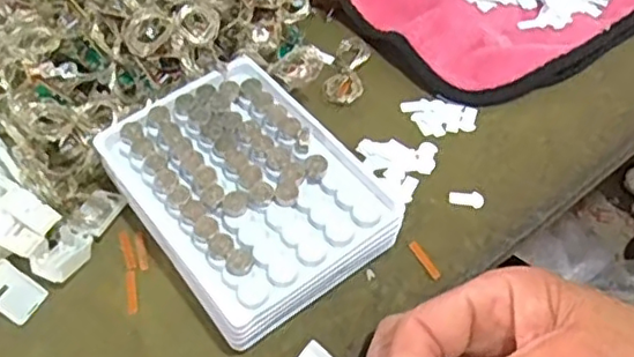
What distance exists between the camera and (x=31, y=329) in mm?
316

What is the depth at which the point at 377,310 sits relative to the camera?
0.317 metres

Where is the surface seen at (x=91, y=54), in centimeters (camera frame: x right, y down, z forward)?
(-12.1, -6.6, 36.8)

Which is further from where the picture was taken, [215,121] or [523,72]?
[523,72]

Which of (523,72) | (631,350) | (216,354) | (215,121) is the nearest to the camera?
(631,350)

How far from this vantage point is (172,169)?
12.96 inches

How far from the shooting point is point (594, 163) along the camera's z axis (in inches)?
14.38

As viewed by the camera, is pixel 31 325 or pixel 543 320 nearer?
pixel 543 320

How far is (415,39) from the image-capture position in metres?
0.405

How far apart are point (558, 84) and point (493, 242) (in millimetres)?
115

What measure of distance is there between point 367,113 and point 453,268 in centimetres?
10.7

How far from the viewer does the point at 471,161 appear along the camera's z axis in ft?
1.206

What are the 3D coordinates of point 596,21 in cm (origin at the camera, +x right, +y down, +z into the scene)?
(17.1, -9.6, 41.8)

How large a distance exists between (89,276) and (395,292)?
0.148 m

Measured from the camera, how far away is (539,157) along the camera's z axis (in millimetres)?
368

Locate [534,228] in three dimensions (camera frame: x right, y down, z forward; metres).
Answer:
(0.109, 0.025, 0.344)

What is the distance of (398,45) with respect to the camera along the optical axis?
1.345 ft

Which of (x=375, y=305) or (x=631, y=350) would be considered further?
(x=375, y=305)

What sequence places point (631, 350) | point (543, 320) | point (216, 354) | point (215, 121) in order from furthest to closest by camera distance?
point (215, 121)
point (216, 354)
point (543, 320)
point (631, 350)

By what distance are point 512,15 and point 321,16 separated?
11.9 cm

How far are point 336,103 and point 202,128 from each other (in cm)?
8.8

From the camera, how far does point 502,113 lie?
1.262 feet

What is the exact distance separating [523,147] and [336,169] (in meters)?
0.113
